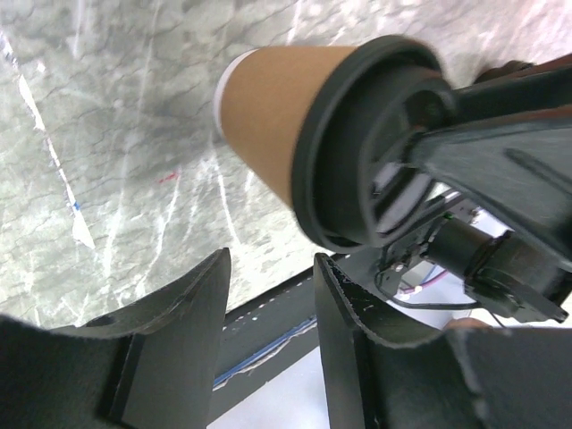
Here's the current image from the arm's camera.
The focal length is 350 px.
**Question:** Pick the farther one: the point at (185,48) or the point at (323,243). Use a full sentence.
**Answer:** Out of the point at (185,48) and the point at (323,243), the one further from the camera is the point at (185,48).

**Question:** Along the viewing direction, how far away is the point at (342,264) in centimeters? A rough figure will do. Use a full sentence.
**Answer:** The point at (342,264) is at a depth of 35 cm.

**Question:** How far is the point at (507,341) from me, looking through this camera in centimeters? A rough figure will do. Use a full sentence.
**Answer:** The point at (507,341) is at a depth of 3 cm.

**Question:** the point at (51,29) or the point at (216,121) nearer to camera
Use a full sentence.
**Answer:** In this photo, of the point at (51,29) and the point at (216,121), the one closer to the camera is the point at (51,29).

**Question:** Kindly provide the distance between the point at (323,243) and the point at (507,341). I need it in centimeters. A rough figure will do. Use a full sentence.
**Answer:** As the crow flies, the point at (323,243) to the point at (507,341) is 11 cm.

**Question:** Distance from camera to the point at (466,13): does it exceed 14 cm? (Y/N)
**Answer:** Y

